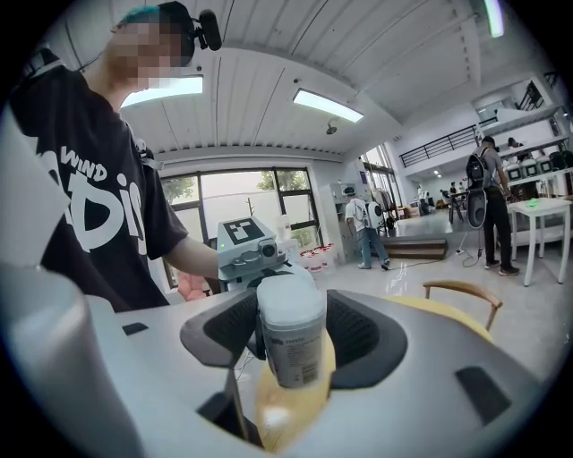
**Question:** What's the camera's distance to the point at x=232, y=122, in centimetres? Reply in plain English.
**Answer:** Seen from the camera, the point at x=232, y=122 lies at a depth of 178.2 centimetres.

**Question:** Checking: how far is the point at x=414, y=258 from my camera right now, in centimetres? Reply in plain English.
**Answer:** The estimated depth of the point at x=414, y=258 from the camera is 202.4 centimetres.

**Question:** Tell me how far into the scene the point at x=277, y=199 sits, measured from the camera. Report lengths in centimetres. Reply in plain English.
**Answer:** Along the camera's viewing axis, the point at x=277, y=199 is 319.5 centimetres out.

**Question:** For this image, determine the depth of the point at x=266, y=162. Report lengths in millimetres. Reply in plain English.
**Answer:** The range from the camera to the point at x=266, y=162 is 2910 millimetres.

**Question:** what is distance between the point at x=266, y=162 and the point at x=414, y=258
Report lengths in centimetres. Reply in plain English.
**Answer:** As the crow flies, the point at x=266, y=162 to the point at x=414, y=258 is 368.7 centimetres.

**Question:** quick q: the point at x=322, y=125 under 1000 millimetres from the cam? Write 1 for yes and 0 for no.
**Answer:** 0

